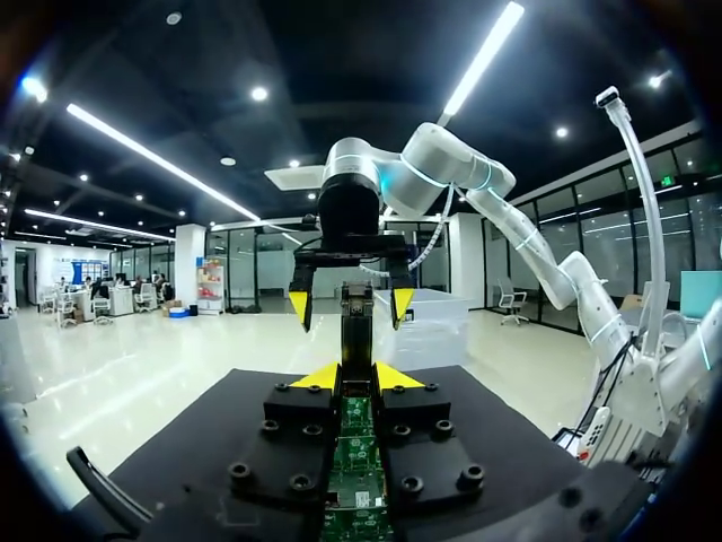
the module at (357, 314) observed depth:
0.1 meters
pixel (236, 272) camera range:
5.4 meters
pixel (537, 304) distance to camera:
4.2 meters
